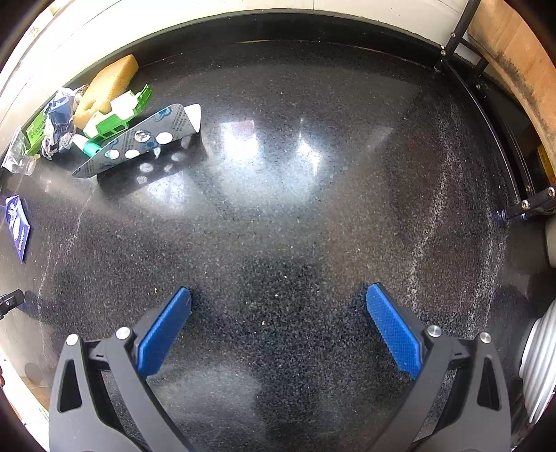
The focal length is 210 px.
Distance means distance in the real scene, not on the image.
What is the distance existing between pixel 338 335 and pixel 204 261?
0.257 feet

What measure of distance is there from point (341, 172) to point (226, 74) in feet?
0.418

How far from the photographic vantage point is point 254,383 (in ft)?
0.292

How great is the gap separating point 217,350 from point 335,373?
0.207 feet

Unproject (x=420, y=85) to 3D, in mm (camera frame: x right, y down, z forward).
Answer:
(145, -146, 146)

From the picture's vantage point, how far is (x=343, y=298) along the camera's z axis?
100 mm

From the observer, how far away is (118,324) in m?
0.094

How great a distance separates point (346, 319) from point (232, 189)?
9.2cm

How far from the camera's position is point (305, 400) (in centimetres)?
8.6

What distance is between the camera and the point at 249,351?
94mm

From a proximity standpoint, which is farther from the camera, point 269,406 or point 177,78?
point 177,78

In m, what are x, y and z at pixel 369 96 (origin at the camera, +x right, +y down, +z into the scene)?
(0.070, -0.103, 0.134)

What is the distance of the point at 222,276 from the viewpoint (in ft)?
0.338

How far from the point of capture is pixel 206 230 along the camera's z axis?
0.109 m

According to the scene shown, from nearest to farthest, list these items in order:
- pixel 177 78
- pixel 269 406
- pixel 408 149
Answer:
pixel 269 406, pixel 408 149, pixel 177 78

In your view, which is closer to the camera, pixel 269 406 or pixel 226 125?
pixel 269 406

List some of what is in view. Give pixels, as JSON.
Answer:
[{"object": "empty blister pack", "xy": [139, 142]}]

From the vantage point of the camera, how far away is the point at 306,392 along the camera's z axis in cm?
8.8
